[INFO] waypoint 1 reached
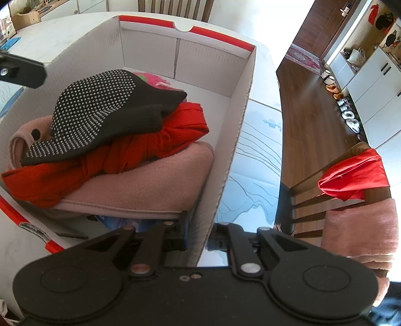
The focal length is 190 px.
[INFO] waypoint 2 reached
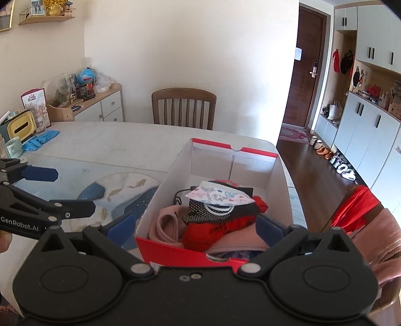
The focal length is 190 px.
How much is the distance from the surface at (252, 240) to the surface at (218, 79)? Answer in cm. 102.5cm
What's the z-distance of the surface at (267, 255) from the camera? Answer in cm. 6.5cm
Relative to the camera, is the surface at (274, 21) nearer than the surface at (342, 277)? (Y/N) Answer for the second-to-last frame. N
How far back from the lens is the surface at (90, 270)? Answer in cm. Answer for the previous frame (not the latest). 5.1cm
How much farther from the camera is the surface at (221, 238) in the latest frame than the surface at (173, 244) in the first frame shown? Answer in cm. 14.1cm
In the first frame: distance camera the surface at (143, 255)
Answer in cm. 6.6cm
